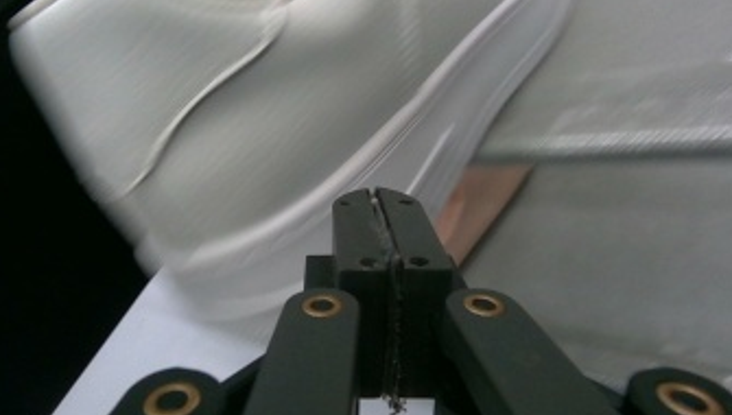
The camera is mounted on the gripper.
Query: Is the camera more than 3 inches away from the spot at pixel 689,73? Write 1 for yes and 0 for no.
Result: 1
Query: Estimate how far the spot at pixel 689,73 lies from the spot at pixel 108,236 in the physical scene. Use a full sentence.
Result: The spot at pixel 108,236 and the spot at pixel 689,73 are 49.3 inches apart.
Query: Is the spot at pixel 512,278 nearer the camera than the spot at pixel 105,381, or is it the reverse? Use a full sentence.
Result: Checking the spot at pixel 512,278 against the spot at pixel 105,381, the one with less depth is the spot at pixel 512,278.
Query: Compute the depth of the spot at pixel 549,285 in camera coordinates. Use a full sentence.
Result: In this image, the depth of the spot at pixel 549,285 is roughly 13.2 inches.
